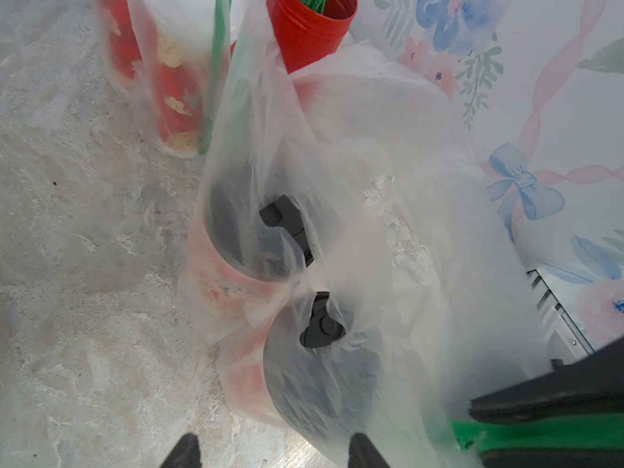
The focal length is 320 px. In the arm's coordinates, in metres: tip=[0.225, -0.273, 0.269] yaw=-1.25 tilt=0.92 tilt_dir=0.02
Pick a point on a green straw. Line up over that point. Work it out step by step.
Green straw: pixel (558, 431)
Going straight down, the gripper lands at: (188, 418)
Error right in the image ≈ 0.081 m
Error up in the image ≈ 0.003 m
Image right, in the arm's axes = (cos(yaw), sin(yaw)) = (cos(-1.25), sin(-1.25)) = (0.315, -0.949)
Image up, in the arm's axes = (-sin(yaw), cos(yaw)) = (0.949, 0.315)
Move = error right × image right + error up × image up = 0.081 × (0.315, -0.949) + 0.003 × (0.949, 0.315) = (0.028, -0.076) m
New position = tip + move = (0.225, -0.273) + (0.028, -0.076) = (0.253, -0.349) m
Distance to move = √(0.028² + (-0.076)²) = 0.081 m
Lined up already (within 0.02 m)? 0.081 ≥ 0.02, so no
